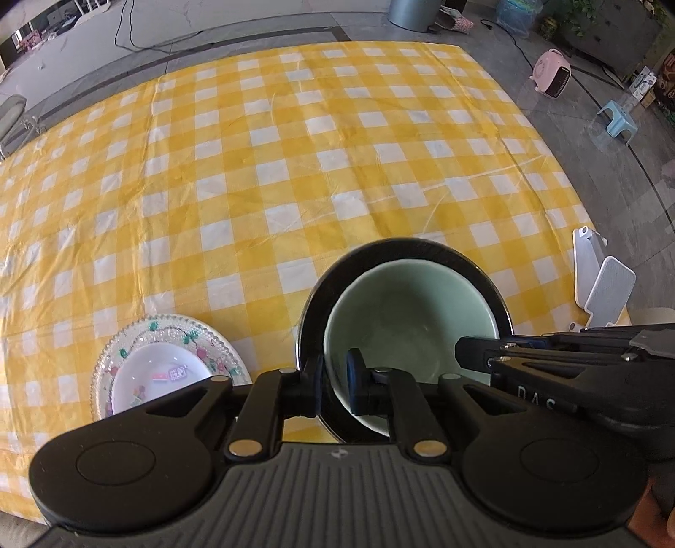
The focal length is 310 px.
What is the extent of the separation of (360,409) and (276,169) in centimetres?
26.1

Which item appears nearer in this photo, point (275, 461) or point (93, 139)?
point (275, 461)

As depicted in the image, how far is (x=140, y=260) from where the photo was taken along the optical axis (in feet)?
0.836

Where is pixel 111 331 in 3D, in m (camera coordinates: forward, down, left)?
(0.230, 0.045, 0.207)

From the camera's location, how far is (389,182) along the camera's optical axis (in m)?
0.304

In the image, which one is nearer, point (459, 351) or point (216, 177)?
point (459, 351)

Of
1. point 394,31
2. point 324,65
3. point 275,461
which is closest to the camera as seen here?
point 275,461

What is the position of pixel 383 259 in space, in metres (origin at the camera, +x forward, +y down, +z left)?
(0.170, -0.012, -0.025)

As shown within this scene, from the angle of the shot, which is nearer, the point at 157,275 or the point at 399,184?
the point at 157,275

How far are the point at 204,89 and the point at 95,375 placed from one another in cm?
36.5

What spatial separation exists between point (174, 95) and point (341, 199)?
290mm

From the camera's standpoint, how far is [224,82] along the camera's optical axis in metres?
0.343

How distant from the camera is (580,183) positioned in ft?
3.005

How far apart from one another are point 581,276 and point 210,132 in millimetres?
458

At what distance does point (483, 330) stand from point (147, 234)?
29.4 centimetres

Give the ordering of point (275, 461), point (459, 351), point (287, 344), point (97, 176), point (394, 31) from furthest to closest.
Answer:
1. point (394, 31)
2. point (97, 176)
3. point (287, 344)
4. point (459, 351)
5. point (275, 461)

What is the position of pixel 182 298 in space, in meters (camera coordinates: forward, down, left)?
(0.248, 0.014, 0.134)

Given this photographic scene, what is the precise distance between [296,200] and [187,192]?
0.114 meters

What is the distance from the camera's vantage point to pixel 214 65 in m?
0.360

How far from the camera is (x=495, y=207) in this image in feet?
1.013

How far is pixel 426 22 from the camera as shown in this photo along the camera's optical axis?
1098 mm

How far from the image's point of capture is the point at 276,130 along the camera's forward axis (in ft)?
1.038

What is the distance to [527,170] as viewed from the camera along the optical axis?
33.7 cm
